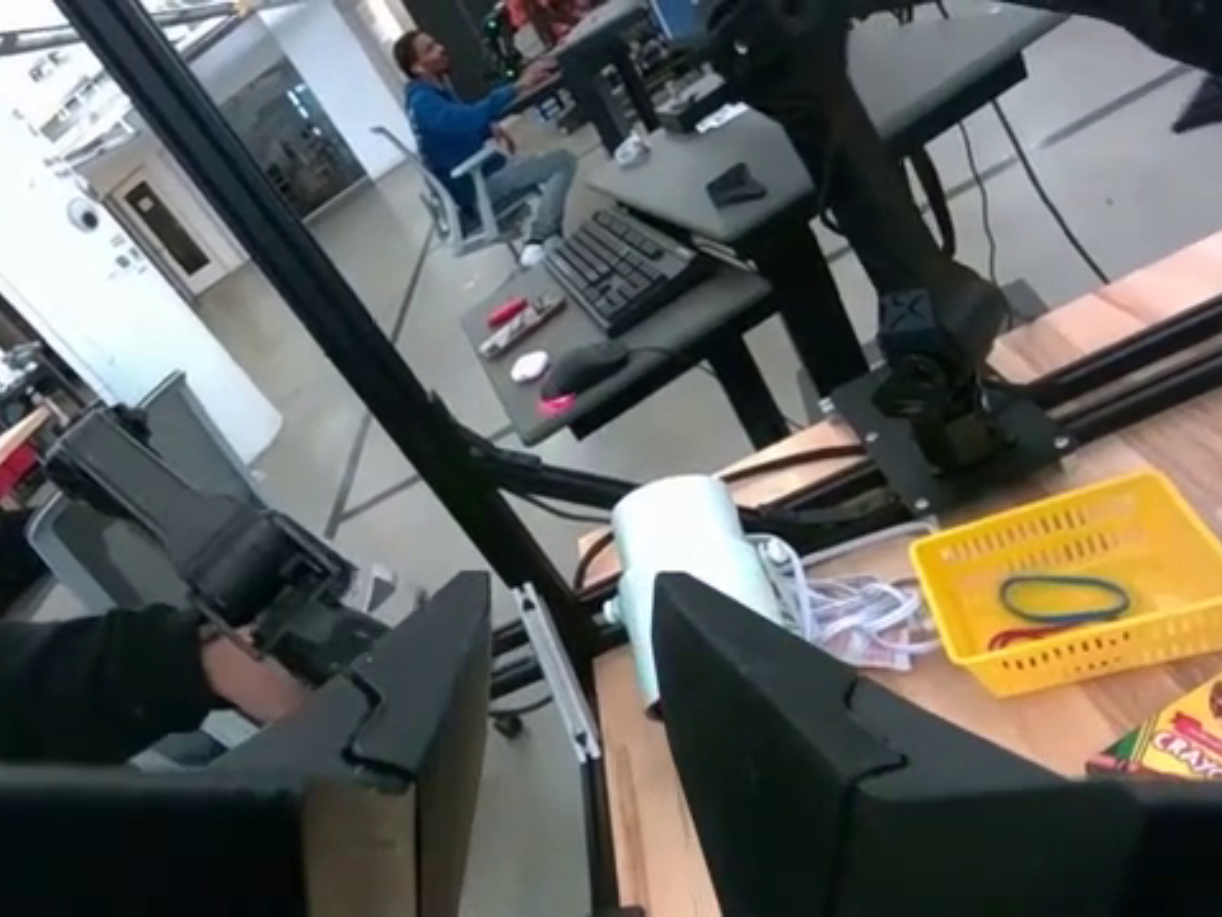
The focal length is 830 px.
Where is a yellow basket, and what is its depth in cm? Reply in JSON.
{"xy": [1118, 531], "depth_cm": 54.2}
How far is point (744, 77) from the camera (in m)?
0.53
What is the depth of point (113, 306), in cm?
417.6
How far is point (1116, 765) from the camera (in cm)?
45.0
